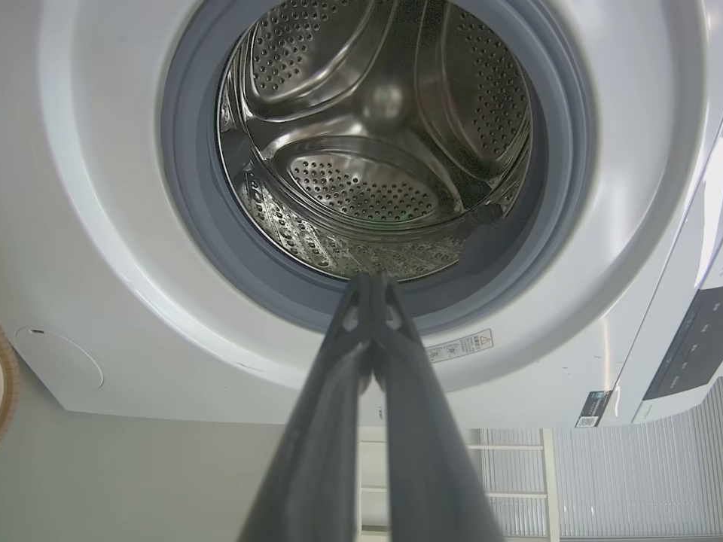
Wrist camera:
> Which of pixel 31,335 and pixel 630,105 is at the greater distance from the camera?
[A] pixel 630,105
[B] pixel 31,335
[B]
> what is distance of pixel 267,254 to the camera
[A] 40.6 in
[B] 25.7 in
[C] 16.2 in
[C]
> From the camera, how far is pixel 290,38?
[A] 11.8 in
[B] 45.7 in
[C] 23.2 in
[C]
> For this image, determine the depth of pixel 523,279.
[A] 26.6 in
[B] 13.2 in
[B]
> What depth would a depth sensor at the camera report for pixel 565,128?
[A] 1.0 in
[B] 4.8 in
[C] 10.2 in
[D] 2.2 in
[C]
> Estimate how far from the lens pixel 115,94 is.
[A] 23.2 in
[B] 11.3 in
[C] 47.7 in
[B]
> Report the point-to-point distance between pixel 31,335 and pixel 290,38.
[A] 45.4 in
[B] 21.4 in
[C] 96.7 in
[B]
